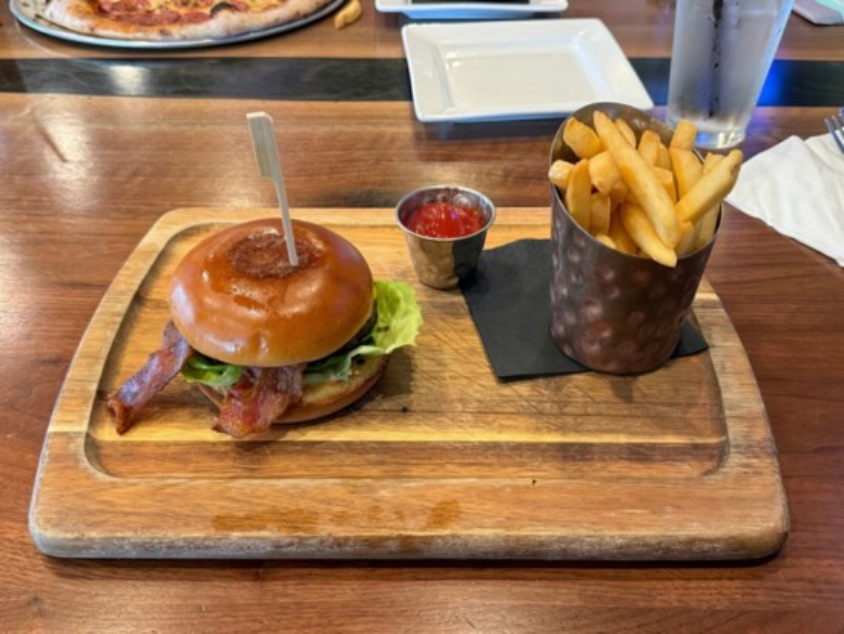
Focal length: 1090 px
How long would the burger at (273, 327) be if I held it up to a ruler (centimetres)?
16.3
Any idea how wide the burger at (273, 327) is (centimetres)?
10.3
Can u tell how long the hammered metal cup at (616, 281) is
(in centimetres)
13.9
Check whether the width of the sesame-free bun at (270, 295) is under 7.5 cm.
no
